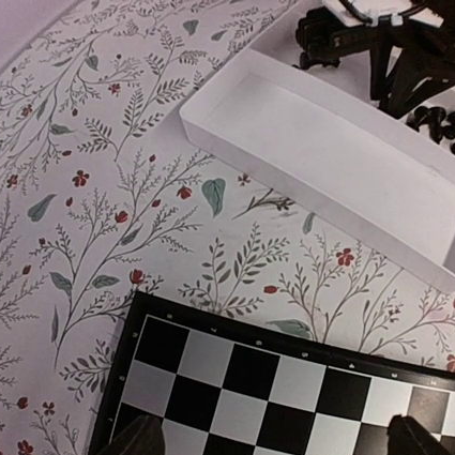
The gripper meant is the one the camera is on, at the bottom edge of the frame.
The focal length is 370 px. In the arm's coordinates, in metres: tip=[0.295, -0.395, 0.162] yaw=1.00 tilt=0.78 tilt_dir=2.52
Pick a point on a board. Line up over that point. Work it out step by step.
Board: pixel (275, 418)
Spot straight below the gripper: (263, 401)
Error right in the image ≈ 0.008 m
Error up in the image ≈ -0.011 m
Image right, in the arm's axes = (cos(yaw), sin(yaw)) = (cos(1.00), sin(1.00)) = (0.540, 0.841)
Image up, in the arm's axes = (-sin(yaw), cos(yaw)) = (-0.841, 0.540)
Move = error right × image right + error up × image up = 0.008 × (0.540, 0.841) + (-0.011) × (-0.841, 0.540) = (0.014, 0.001) m
New position = tip + move = (0.295, -0.395) + (0.014, 0.001) = (0.309, -0.394) m
Distance to move = √(0.014² + 0.001²) = 0.014 m
Lined up already (within 0.02 m)? 0.014 < 0.02, so yes
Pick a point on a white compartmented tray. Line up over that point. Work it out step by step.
White compartmented tray: pixel (306, 133)
Spot straight below the gripper: (263, 401)
Error right in the image ≈ 0.036 m
Error up in the image ≈ 0.218 m
Image right, in the arm's axes = (cos(yaw), sin(yaw)) = (cos(1.00), sin(1.00)) = (0.540, 0.841)
Image up, in the arm's axes = (-sin(yaw), cos(yaw)) = (-0.841, 0.540)
Move = error right × image right + error up × image up = 0.036 × (0.540, 0.841) + 0.218 × (-0.841, 0.540) = (-0.164, 0.148) m
New position = tip + move = (0.295, -0.395) + (-0.164, 0.148) = (0.131, -0.247) m
Distance to move = √((-0.164)² + 0.148²) = 0.221 m
Lined up already (within 0.02 m)? 0.221 ≥ 0.02, so no
